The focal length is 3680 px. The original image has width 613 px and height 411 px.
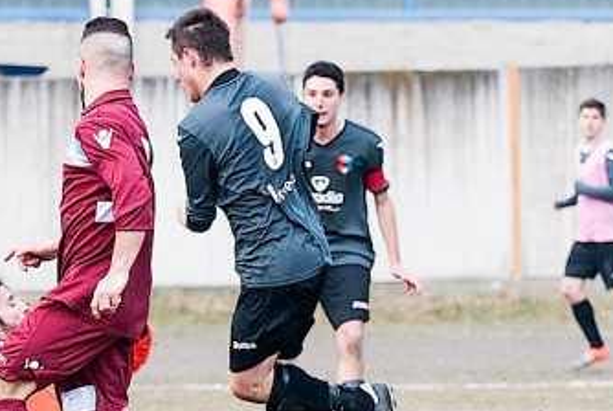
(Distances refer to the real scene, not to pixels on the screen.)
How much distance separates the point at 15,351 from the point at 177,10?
49479 mm

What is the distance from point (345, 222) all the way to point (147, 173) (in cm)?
628

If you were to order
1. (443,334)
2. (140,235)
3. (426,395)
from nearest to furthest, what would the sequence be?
(140,235) → (426,395) → (443,334)

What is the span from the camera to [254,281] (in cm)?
1484

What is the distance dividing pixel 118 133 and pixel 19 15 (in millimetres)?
49600

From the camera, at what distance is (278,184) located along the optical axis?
47.2ft

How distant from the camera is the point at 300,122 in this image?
14.4 m

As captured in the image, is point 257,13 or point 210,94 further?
point 257,13

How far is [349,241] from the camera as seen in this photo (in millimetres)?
19517

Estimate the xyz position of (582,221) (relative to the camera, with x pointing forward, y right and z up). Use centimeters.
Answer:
(2797, 210, -12)

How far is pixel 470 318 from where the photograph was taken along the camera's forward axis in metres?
37.7

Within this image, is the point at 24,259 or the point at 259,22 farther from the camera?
the point at 259,22

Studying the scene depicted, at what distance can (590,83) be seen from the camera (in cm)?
3955

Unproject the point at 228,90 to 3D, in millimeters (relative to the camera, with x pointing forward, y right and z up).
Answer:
(14228, -301, 443)

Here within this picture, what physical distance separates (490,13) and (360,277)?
4503 centimetres

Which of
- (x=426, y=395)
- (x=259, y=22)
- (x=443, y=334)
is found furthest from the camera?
(x=259, y=22)

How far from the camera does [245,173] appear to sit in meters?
14.3

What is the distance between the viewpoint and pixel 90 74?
13491 mm

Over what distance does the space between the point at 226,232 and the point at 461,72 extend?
311 centimetres

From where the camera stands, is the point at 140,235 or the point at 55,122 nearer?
the point at 140,235

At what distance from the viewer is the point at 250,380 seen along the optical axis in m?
15.3

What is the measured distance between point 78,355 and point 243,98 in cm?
147

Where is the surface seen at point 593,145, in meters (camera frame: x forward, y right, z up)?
(28.36, 2.21, 0.46)
